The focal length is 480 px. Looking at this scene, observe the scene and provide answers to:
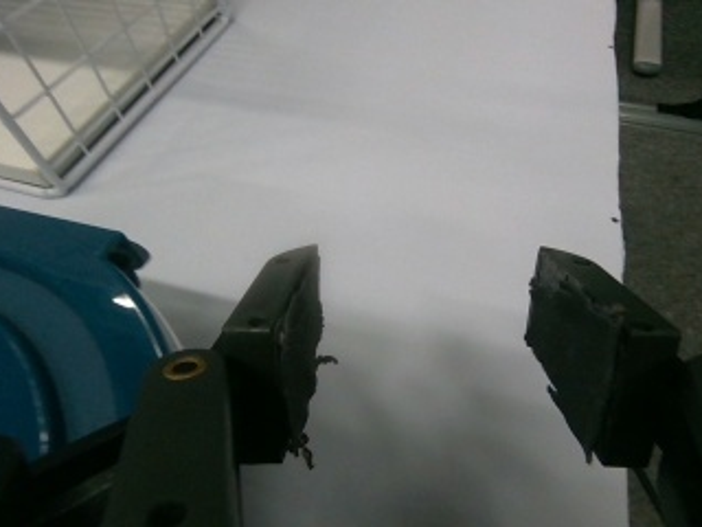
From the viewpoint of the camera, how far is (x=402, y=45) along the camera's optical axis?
0.268 m

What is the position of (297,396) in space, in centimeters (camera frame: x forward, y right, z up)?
(8.0, -0.9, -2.2)

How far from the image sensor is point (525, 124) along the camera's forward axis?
0.220 m

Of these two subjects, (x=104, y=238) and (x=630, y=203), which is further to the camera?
(x=630, y=203)

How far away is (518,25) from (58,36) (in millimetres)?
261

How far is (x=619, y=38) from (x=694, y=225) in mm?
734

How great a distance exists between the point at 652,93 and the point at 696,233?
18.98 inches

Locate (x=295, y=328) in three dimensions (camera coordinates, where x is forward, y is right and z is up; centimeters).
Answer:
(8.1, -0.9, -1.1)

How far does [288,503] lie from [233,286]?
7.8 cm

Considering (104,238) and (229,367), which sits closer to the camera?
(229,367)

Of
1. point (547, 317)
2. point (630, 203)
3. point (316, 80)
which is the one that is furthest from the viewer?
point (630, 203)

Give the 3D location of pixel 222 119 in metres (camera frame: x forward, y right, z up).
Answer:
(0.238, -0.063, 0.071)

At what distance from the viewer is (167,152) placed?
22.6cm

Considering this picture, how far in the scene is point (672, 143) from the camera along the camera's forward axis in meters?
1.071

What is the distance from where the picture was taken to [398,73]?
25.1 cm

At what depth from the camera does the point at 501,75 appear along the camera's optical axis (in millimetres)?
244

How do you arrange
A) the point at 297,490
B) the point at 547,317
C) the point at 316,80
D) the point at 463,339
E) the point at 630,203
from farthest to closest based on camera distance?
the point at 630,203, the point at 316,80, the point at 463,339, the point at 297,490, the point at 547,317

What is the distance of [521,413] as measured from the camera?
5.54 inches

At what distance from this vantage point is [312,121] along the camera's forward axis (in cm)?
23.2

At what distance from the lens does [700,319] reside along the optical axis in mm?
805

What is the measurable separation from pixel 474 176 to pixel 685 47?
1546 mm

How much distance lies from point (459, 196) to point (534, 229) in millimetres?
33

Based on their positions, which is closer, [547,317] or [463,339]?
[547,317]
